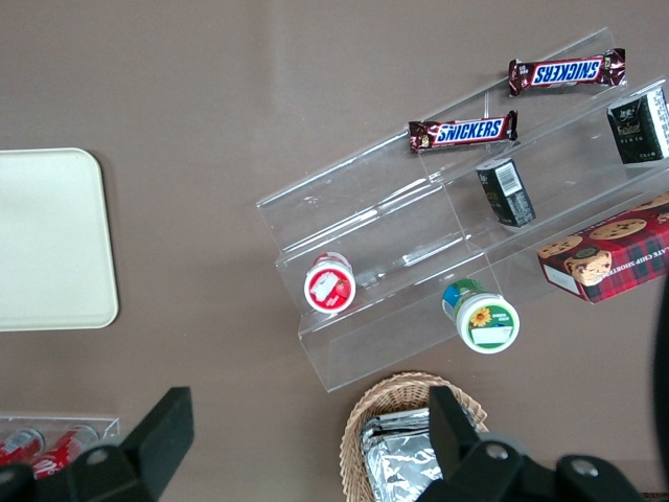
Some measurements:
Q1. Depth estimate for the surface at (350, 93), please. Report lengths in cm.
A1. Looks like 55.0 centimeters.

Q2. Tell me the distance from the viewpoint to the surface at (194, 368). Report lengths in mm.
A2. Depth: 618 millimeters.

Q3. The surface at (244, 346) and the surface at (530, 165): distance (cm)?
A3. I get 47.7 centimeters.

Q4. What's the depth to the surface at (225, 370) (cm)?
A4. The surface at (225, 370) sits about 61.8 centimeters away.

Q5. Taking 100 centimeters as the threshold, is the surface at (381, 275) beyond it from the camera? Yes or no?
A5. No

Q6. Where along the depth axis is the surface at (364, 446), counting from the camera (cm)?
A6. The depth is 55.9 centimeters.

